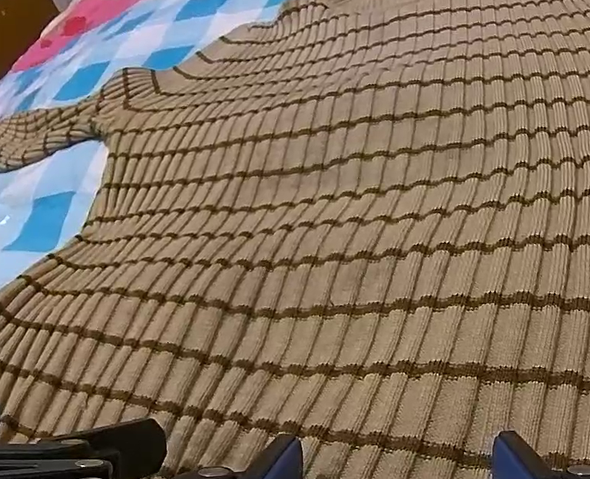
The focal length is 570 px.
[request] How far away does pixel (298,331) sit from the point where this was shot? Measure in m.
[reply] 0.227 meters.
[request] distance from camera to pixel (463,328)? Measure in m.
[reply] Close to 0.187 meters.
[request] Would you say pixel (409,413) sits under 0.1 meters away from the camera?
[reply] no
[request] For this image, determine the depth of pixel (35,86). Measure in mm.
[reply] I'd say 713 millimeters.
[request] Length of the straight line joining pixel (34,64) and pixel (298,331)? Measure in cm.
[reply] Looks like 91.8 centimeters.
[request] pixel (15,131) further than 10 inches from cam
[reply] yes
